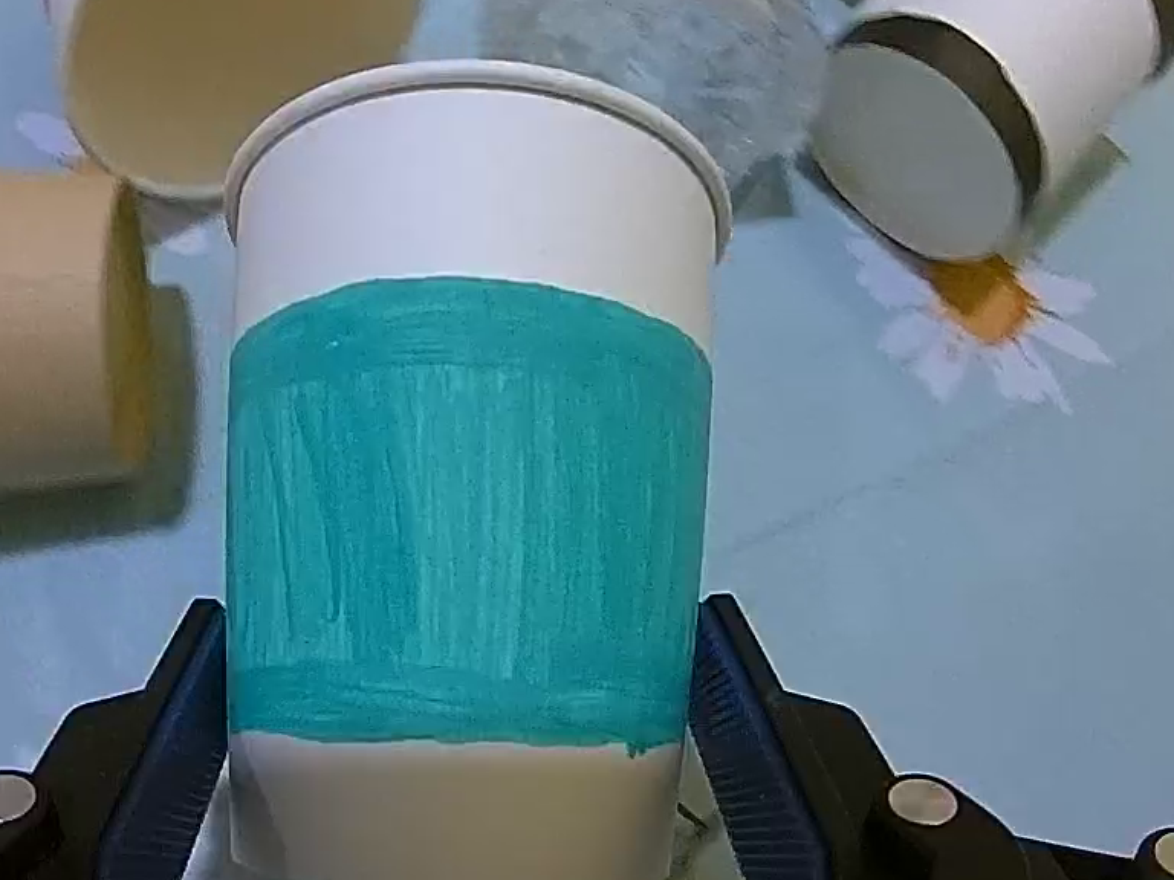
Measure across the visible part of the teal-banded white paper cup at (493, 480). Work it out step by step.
Real size ≈ 5.6 cm
Opposite edges: (225, 478), (706, 483)
Apparent size = √((706 - 225)² + (483 - 478)²) = 481 px
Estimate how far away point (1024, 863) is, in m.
0.064
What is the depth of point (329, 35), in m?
0.177
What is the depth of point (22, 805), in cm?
7.4
